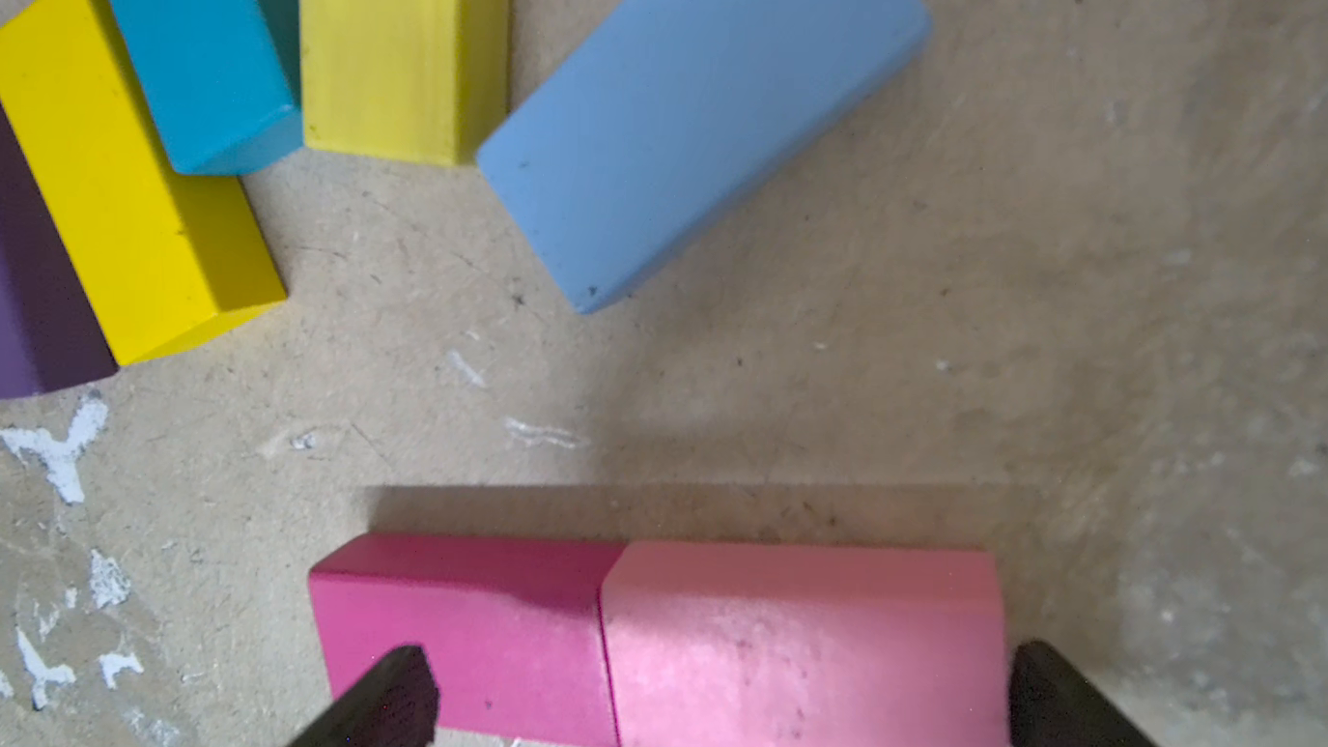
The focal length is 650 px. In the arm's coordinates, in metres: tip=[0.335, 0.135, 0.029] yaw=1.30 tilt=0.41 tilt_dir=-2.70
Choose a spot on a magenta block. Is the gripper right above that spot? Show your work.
Magenta block: pixel (470, 639)
Going straight down, the gripper lands at: (723, 662)
Offset right in the picture: about -0.045 m
Offset up in the picture: about -0.005 m (measured in the arm's xy plane; from this camera angle, the point appears above the landing spot)
Picture right, in the arm's axes = (cos(yaw), sin(yaw)) = (cos(1.30), sin(1.30)) = (0.267, 0.964)
Picture up, in the arm's axes = (-sin(yaw), cos(yaw)) = (-0.964, 0.267)
Move = offset right * picture right + offset up * picture up = -0.045 * (0.267, 0.964) + (-0.005) * (-0.964, 0.267) = (-0.007, -0.045) m
Target = tip + move = (0.335, 0.135) + (-0.007, -0.045) = (0.328, 0.090) m
Distance to move = sqrt((-0.007)^2 + (-0.045)^2) = 0.046 m
Lined up (within 0.02 m)? 0.046 >= 0.02, so no
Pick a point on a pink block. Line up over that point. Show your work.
Pink block: pixel (803, 668)
Going straight down, the gripper lands at: (723, 662)
Offset right in the picture: about 0.012 m
Offset up in the picture: about 0.001 m
Picture right, in the arm's axes = (cos(yaw), sin(yaw)) = (cos(1.30), sin(1.30)) = (0.267, 0.964)
Picture up, in the arm's axes = (-sin(yaw), cos(yaw)) = (-0.964, 0.267)
Move = offset right * picture right + offset up * picture up = 0.012 * (0.267, 0.964) + 0.001 * (-0.964, 0.267) = (0.002, 0.012) m
Target = tip + move = (0.335, 0.135) + (0.002, 0.012) = (0.337, 0.147) m
Distance to move = sqrt(0.002^2 + 0.012^2) = 0.012 m
Lined up already (within 0.02 m)? 0.012 < 0.02, so yes
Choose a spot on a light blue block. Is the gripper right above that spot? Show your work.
Light blue block: pixel (701, 76)
Going straight down, the gripper lands at: (723, 662)
Offset right in the picture: about -0.004 m
Offset up in the picture: about 0.080 m
Picture right, in the arm's axes = (cos(yaw), sin(yaw)) = (cos(1.30), sin(1.30)) = (0.267, 0.964)
Picture up, in the arm's axes = (-sin(yaw), cos(yaw)) = (-0.964, 0.267)
Move = offset right * picture right + offset up * picture up = -0.004 * (0.267, 0.964) + 0.080 * (-0.964, 0.267) = (-0.078, 0.018) m
Target = tip + move = (0.335, 0.135) + (-0.078, 0.018) = (0.257, 0.153) m
Distance to move = sqrt((-0.078)^2 + 0.018^2) = 0.080 m
Lined up (within 0.02 m)? 0.080 >= 0.02, so no
